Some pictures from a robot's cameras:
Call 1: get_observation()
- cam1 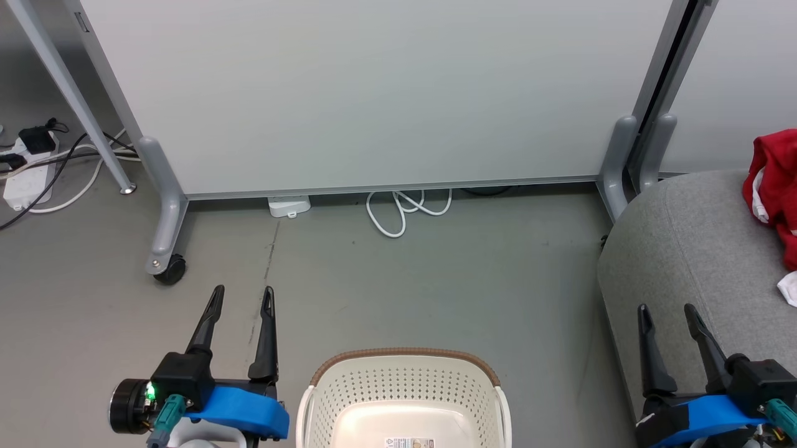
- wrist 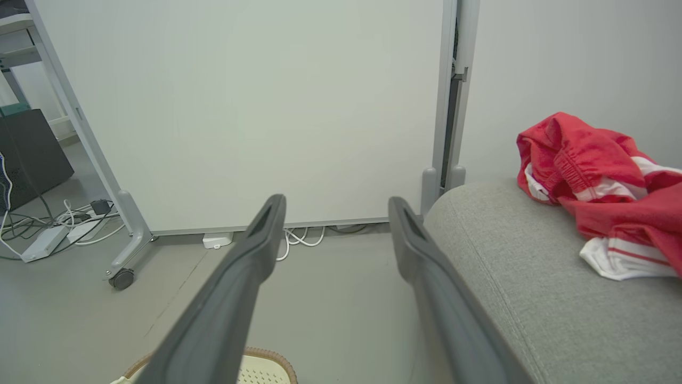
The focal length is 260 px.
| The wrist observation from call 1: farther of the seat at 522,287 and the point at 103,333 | The point at 103,333. |
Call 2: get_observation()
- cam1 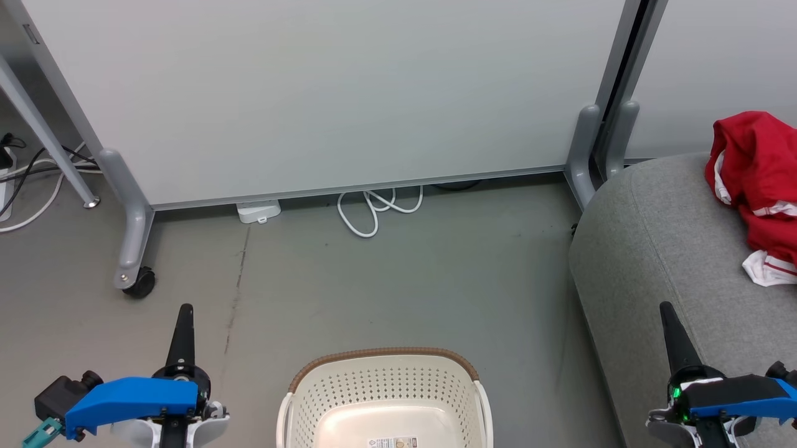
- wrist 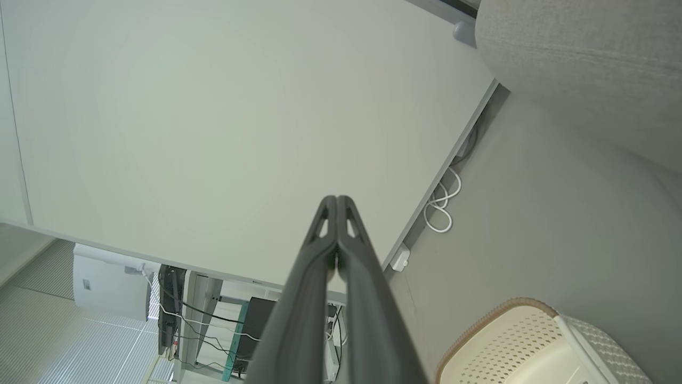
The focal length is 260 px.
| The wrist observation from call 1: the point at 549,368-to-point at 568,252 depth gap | 0.073 m. |
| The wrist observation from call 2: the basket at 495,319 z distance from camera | 0.407 m. |
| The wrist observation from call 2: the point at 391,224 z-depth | 0.883 m. |
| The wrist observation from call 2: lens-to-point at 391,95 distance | 0.673 m. |
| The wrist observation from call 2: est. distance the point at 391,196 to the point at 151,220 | 0.764 m. |
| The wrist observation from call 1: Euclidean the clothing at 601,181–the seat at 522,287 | 0.147 m. |
